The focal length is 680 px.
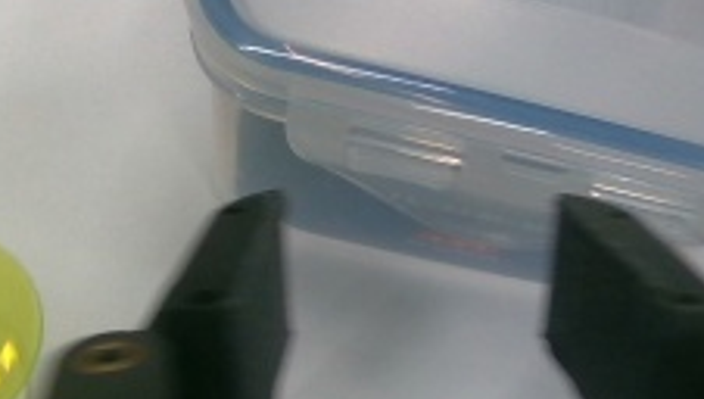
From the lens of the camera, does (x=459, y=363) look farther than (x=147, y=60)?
No

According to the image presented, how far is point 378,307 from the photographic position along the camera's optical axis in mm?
163

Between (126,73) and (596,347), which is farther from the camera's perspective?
(126,73)

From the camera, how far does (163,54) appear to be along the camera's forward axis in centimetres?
18.7

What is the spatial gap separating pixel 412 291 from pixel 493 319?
0.02 metres

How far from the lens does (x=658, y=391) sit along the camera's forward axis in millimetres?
79

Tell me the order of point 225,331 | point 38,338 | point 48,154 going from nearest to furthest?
point 225,331
point 38,338
point 48,154

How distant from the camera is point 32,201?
16.0cm

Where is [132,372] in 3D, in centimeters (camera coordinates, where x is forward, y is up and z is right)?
(7.1, -1.8, -2.3)

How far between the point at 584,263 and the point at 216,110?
0.11 meters

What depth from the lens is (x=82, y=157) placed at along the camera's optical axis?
0.551ft

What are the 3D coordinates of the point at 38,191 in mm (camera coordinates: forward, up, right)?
(162, 2, -73)

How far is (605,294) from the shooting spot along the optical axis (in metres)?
0.09

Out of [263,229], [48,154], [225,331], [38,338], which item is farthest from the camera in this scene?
[48,154]

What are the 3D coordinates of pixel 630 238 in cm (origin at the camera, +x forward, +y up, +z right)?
(9.5, -0.6, 4.0)

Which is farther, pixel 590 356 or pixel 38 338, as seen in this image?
pixel 38 338

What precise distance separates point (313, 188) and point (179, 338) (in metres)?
0.10

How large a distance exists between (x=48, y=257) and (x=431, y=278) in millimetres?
90

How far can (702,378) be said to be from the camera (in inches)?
3.03

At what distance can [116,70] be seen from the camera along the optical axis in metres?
0.18

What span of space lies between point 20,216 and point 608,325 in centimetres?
13.1

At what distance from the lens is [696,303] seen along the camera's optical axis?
0.257ft

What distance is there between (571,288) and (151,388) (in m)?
0.06
